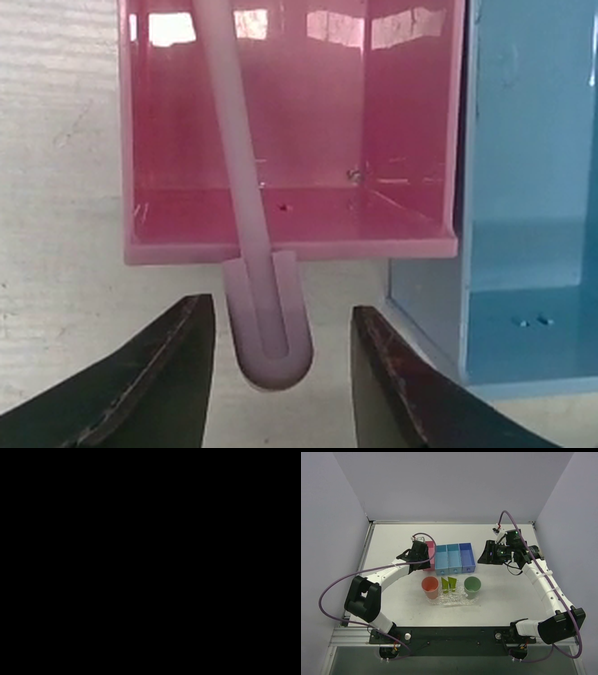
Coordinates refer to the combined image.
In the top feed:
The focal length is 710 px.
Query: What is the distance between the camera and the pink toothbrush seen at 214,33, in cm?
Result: The camera is 15.8 centimetres from the pink toothbrush seen at 214,33.
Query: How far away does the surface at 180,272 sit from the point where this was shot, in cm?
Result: Estimated at 22.6 centimetres.
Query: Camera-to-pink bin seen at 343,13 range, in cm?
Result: 21.6 centimetres, roughly.
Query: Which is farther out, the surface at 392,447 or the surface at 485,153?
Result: The surface at 485,153.
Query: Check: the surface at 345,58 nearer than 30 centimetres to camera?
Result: Yes
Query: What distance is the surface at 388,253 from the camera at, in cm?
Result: About 15.8 centimetres from the camera.
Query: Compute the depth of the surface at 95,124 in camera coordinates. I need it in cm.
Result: Close to 21.3 centimetres.
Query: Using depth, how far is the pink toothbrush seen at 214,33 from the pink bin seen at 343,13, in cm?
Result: Best guess: 7.0 centimetres.
